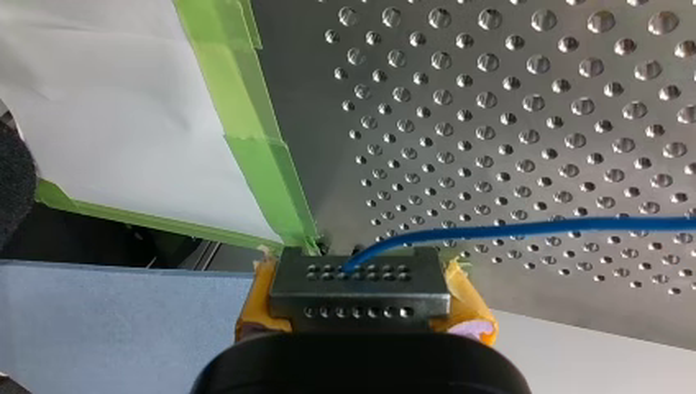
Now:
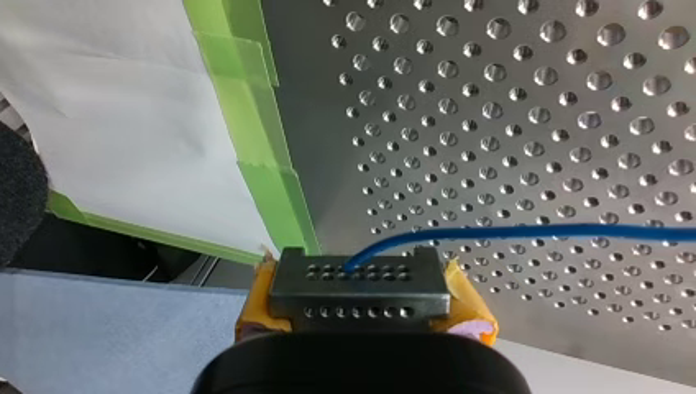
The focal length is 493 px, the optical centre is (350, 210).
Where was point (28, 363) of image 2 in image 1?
[27, 357]
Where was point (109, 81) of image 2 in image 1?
[87, 55]
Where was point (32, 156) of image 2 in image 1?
[17, 143]
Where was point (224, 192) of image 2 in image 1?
[213, 170]
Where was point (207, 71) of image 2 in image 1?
[187, 37]
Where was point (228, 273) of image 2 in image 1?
[229, 258]
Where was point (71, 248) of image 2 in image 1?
[66, 241]
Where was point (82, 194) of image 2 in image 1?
[71, 181]
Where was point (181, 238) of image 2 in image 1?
[174, 222]
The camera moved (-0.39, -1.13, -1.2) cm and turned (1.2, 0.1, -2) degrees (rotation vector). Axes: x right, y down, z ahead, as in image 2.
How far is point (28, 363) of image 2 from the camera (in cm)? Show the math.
Same point in image 1: (27, 357)
Lens distortion: small
Without the rotation = (27, 357) rotated by (-1.2, -0.1, 2) degrees = (19, 357)
Disparity in x = 19 − 28 = -9 px, too small to triangulate
Depth ≈ 61.4 cm
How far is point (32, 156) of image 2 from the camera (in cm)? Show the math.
Same point in image 1: (17, 143)
Lens distortion: small
Without the rotation = (17, 143) rotated by (-1.2, -0.1, 2) degrees = (19, 142)
Disparity in y = 142 − 156 = -14 px
Pixels from centre = 142 − 210 = -68 px
Depth = (focal length × move down − pixels from centre × move ahead) / disparity = (493 × (-1.13) − (-68) × (-1.2)) / (-14) = (-557.09 − 81.6) / (-14) = -638.69 / (-14) = 45.6 cm
